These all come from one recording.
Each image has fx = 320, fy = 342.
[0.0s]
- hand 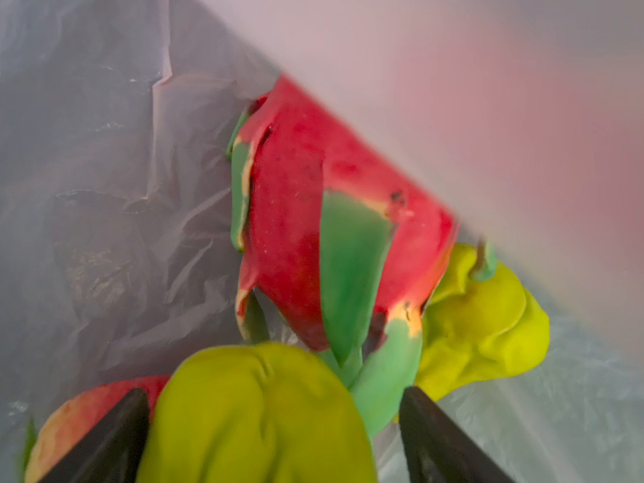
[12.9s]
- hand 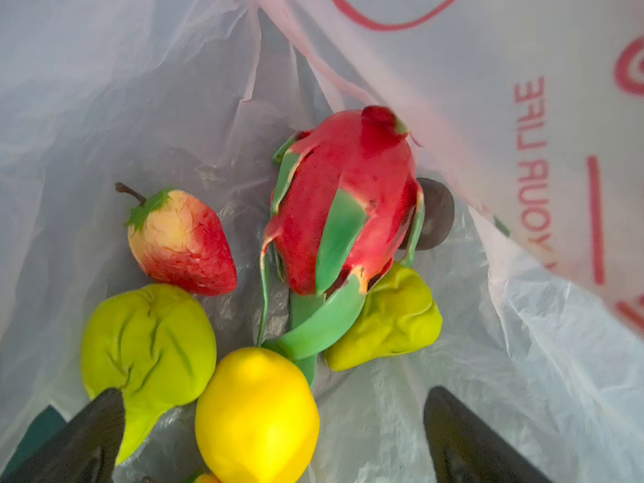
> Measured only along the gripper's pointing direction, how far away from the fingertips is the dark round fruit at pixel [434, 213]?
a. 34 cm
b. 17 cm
b
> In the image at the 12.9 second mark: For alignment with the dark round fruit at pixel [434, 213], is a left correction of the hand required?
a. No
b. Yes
a
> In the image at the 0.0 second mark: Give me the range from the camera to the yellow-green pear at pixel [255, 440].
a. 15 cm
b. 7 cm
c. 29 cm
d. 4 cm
b
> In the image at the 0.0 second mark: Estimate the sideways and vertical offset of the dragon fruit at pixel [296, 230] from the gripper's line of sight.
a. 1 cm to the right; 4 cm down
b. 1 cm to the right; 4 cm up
b
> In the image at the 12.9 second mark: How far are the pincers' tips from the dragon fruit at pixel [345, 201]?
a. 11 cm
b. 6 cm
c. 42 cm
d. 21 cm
a
